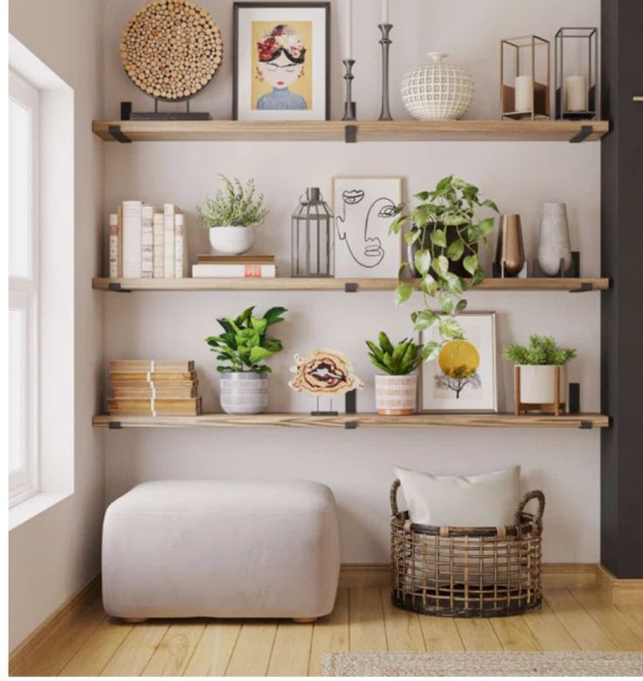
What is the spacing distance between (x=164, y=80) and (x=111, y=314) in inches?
37.8

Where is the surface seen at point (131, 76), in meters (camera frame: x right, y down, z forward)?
(-0.75, -1.04, 3.78)

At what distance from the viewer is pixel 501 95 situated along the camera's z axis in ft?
12.3

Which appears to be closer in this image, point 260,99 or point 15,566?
point 15,566

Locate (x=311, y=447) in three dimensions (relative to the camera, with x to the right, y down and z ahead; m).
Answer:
(-0.04, 0.43, 3.89)

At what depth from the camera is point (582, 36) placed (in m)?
3.84

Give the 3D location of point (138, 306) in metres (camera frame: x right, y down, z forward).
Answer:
(-0.75, -0.14, 3.91)

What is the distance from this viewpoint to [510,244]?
371 cm

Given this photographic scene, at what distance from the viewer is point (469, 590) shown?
11.6 ft

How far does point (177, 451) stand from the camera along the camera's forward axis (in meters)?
3.92

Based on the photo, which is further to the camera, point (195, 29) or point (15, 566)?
point (195, 29)

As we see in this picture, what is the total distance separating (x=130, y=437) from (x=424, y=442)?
47.1 inches

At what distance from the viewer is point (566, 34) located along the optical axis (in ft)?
12.7

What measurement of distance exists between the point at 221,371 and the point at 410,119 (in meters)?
1.27

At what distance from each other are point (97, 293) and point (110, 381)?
0.35 meters

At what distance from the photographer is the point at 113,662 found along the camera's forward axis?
9.73ft

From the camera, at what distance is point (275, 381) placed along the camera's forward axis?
3.90m

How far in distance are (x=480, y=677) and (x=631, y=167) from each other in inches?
76.6

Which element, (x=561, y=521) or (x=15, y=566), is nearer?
(x=15, y=566)

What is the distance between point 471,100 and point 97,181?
1501 mm

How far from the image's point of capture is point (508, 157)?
3873 mm
